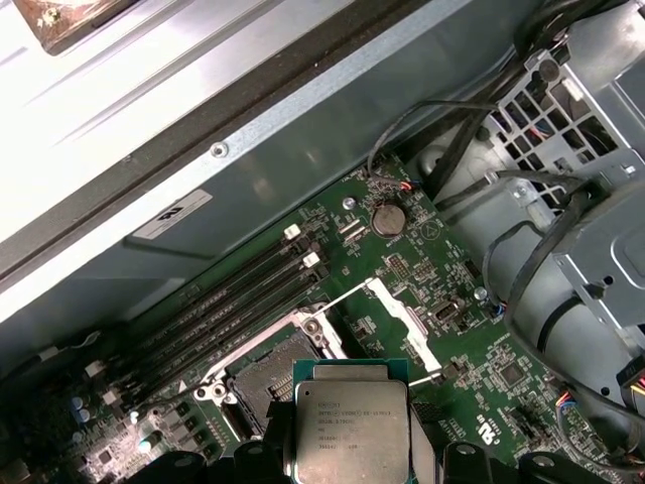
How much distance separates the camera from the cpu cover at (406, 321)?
21.1 cm.
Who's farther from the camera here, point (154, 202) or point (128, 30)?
Point (128, 30).
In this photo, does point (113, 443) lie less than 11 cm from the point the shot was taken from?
No.
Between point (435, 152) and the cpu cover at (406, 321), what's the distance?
12.6 cm.
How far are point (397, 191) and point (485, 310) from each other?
9.3 cm.
